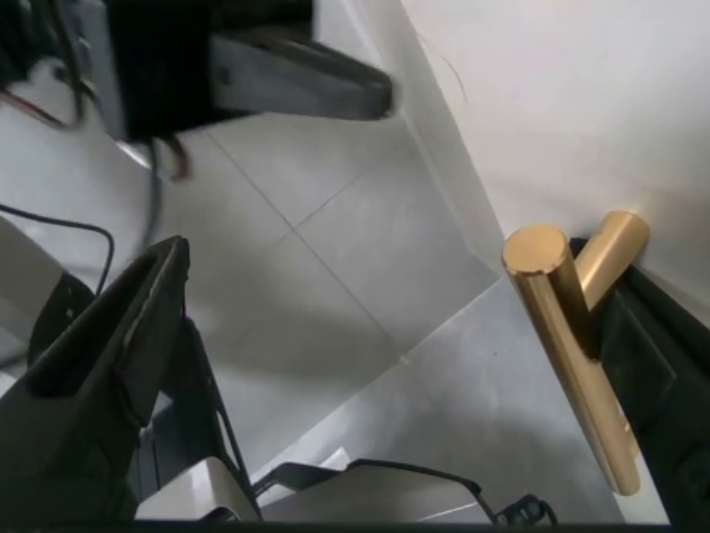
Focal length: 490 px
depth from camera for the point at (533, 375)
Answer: 0.783 m.
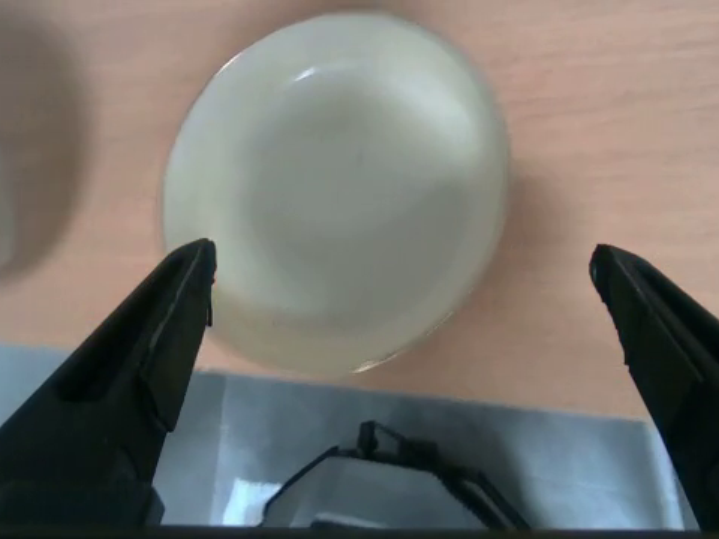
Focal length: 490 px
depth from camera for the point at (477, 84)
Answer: 0.175 m.
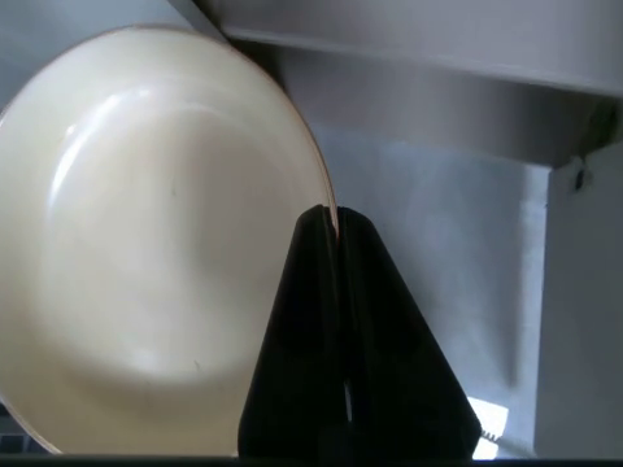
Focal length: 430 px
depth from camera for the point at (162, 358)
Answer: 0.165 m.
